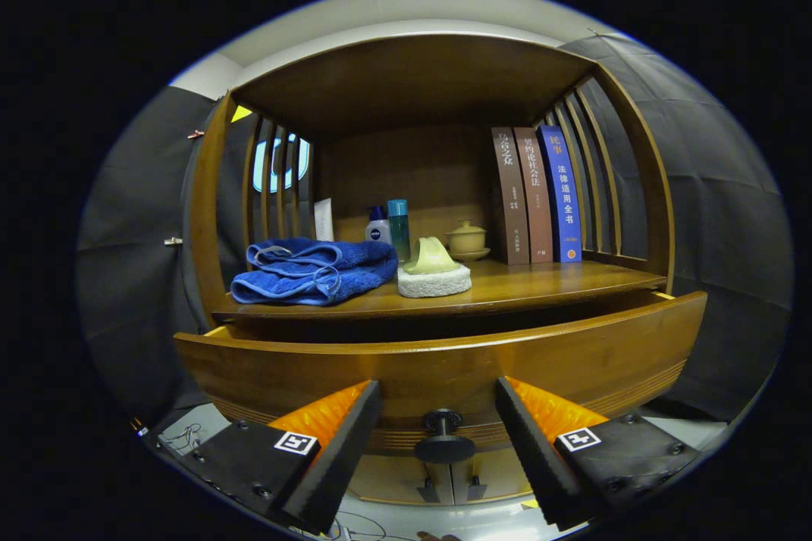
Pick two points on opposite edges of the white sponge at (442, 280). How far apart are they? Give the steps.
Actual span: about 6.9 cm
Opposite edges: (397, 282), (470, 279)
Span in pixels = sqrt((470 - 397)^2 + (282 - 279)^2) = 73 px
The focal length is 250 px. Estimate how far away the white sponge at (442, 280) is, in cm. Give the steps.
Distance from the camera = focal length * actual span / span in pixels = 250 * 6.9 / 73 = 23.6 cm
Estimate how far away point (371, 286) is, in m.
0.278
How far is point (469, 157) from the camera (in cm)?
48.9
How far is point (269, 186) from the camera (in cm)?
31.5
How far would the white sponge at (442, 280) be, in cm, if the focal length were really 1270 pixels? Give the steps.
Distance from the camera = focal length * actual span / span in pixels = 1270 * 6.9 / 73 = 120.0 cm
